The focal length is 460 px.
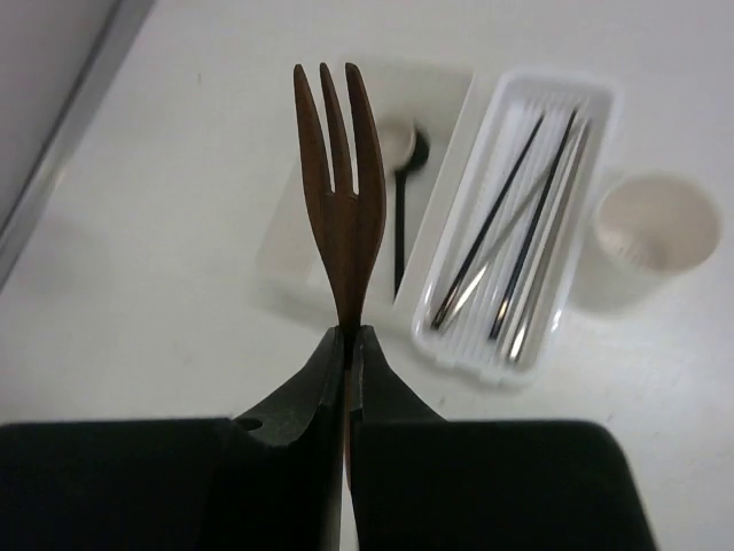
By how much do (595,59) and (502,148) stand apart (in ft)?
0.436

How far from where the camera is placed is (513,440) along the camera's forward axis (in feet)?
0.106

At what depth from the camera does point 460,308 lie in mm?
397

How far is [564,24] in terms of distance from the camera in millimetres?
462

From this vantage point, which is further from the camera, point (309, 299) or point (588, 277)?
point (309, 299)

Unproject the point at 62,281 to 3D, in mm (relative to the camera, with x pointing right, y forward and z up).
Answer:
(-355, 519, -4)

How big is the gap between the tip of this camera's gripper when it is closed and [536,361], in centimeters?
24.0

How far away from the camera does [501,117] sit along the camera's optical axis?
0.426 metres

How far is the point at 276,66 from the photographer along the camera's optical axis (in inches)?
21.20

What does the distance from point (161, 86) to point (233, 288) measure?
308 mm

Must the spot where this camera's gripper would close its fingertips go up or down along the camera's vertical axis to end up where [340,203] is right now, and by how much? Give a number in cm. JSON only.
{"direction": "up", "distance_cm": 4.1}

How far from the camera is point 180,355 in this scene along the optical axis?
1.490ft

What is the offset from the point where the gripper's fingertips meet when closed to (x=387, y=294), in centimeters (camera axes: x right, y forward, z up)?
(2.2, 26.9, 0.5)

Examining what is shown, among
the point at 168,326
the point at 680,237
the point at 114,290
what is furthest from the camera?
the point at 114,290

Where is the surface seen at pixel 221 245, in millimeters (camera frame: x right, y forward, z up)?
(-156, 481, 36)

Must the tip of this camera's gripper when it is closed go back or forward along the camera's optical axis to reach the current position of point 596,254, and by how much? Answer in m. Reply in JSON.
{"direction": "forward", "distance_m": 0.191}

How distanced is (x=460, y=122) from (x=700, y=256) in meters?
0.246

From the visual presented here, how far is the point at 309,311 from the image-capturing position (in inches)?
17.07

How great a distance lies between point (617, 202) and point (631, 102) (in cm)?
15.6

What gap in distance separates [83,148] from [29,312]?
0.216 meters

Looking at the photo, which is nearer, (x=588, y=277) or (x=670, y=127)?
(x=588, y=277)

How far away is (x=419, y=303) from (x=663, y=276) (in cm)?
17.2

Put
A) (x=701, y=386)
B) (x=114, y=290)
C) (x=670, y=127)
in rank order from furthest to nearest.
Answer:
(x=114, y=290)
(x=670, y=127)
(x=701, y=386)

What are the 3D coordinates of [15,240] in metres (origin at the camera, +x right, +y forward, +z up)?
(-0.456, 0.577, 0.049)

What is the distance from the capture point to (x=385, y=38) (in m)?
0.512

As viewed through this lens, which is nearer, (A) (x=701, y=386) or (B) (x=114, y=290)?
(A) (x=701, y=386)

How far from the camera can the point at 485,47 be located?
0.476 m
